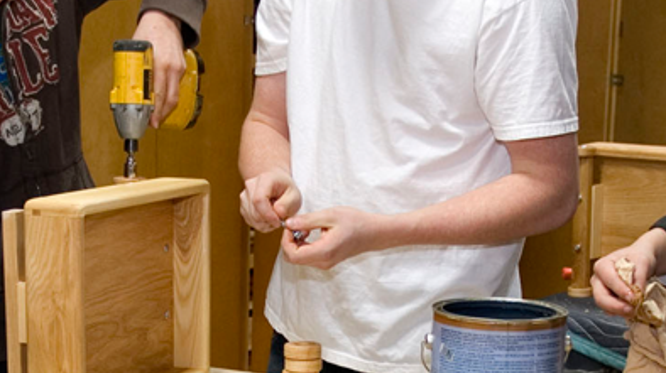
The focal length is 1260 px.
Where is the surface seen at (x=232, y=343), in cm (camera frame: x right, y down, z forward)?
(-33, 52, 416)

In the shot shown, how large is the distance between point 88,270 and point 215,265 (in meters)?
2.33

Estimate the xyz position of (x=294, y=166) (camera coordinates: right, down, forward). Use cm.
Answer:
(-6, -3, 205)

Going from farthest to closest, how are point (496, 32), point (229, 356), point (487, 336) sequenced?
point (229, 356)
point (496, 32)
point (487, 336)

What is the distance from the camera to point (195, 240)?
1982 mm

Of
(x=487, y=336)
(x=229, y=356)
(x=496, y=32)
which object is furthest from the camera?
(x=229, y=356)

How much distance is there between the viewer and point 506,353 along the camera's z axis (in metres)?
1.49

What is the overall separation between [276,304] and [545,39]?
0.61 m

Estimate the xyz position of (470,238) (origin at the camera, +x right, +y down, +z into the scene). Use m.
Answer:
(0.19, 0.07, 1.82)

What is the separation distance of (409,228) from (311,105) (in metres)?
0.32

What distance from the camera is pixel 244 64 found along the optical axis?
411 centimetres

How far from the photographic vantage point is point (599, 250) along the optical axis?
3182 mm

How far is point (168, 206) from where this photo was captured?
195 centimetres

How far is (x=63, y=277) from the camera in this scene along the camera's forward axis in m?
1.69

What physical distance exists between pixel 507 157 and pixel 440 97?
0.49ft

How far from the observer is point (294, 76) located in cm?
204

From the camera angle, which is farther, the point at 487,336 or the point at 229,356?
the point at 229,356

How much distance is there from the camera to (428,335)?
1.86m

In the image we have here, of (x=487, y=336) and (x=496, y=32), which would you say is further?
(x=496, y=32)

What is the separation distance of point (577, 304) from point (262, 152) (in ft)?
3.81

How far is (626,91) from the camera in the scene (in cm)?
595

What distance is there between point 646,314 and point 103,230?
2.41 ft
